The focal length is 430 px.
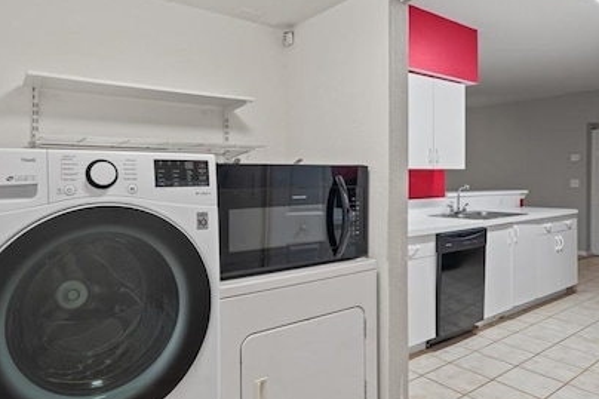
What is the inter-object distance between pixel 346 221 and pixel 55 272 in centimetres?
111

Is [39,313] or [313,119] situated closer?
[39,313]

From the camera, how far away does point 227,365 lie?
151 centimetres

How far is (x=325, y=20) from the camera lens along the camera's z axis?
7.13ft

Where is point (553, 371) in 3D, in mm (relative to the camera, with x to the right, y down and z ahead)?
(1617, 1088, 2796)

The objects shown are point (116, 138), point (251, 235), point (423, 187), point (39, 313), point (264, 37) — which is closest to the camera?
point (39, 313)

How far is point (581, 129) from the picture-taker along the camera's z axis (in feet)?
20.2

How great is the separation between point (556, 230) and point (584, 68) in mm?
1893

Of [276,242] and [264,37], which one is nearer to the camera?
[276,242]

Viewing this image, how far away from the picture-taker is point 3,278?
1.08 m

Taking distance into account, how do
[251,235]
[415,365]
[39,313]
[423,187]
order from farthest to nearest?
[423,187] > [415,365] > [251,235] > [39,313]

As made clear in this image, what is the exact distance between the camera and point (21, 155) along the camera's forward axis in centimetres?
111

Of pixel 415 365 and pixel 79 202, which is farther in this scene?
pixel 415 365

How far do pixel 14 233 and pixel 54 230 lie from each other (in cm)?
9

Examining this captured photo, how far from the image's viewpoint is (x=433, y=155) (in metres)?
3.13

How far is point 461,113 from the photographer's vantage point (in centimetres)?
331

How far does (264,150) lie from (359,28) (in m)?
0.83

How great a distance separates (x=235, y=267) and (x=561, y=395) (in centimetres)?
211

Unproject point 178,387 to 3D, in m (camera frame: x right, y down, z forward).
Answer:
(-0.36, 0.56, 1.35)

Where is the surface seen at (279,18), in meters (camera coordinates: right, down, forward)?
(-0.11, -0.97, 2.29)

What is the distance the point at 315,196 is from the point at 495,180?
6.40m

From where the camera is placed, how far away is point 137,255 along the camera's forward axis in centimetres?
126

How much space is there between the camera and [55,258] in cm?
114
